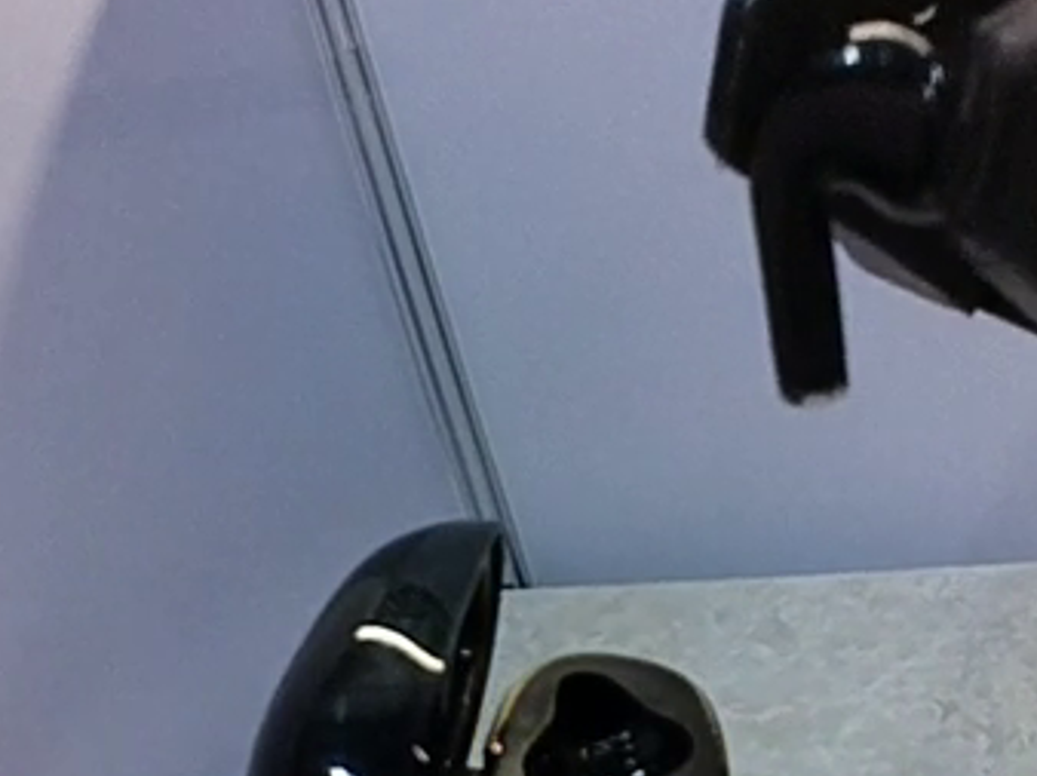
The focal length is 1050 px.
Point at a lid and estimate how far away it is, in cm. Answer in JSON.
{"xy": [369, 725], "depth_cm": 7.7}
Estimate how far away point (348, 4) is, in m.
0.873
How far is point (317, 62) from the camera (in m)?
0.869
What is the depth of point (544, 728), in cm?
9.5
